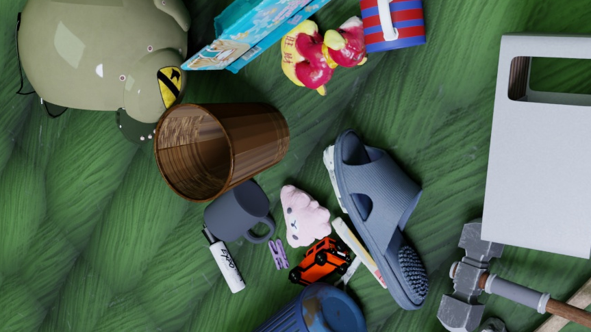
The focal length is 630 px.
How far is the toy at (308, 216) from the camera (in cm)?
92.9
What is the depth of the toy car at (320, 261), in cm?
94.2
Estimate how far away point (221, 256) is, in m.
1.042
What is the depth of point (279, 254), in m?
0.994
